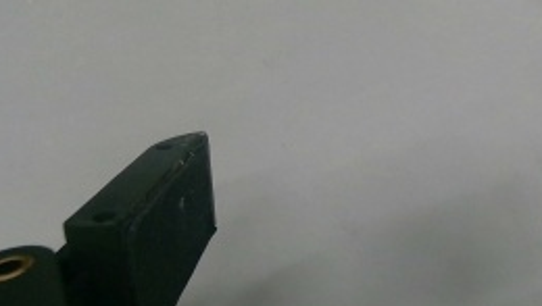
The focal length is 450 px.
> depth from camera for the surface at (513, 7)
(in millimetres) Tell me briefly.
It's 217 mm away.
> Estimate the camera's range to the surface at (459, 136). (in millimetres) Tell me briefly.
Around 169 mm.
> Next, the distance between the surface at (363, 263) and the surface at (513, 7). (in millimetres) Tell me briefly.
It's about 165 mm.
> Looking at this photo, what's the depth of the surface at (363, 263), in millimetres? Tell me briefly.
142 mm, roughly.
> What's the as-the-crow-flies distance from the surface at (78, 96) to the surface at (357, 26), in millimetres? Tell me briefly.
I'd say 128 mm.
